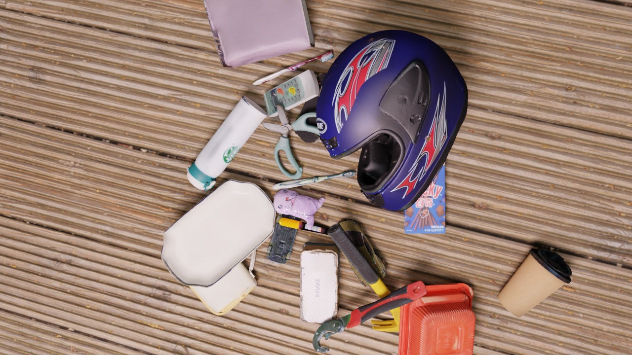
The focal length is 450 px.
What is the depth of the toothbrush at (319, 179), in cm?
100.0
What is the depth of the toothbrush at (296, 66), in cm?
98.0
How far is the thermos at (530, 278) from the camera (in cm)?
92.4
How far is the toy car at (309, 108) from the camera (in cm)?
96.7
